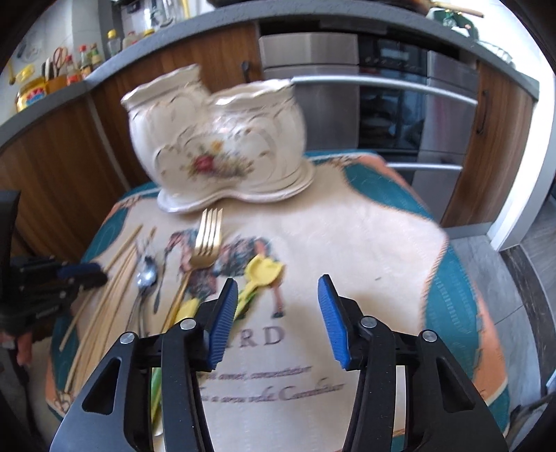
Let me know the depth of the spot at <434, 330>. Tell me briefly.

Maybe 10.4 centimeters.

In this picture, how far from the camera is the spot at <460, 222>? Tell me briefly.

63.9 centimeters or so.

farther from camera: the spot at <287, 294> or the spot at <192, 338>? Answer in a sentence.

The spot at <287, 294> is the more distant one.

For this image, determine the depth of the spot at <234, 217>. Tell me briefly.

21.7 centimeters from the camera.

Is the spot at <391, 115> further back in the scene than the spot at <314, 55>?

yes

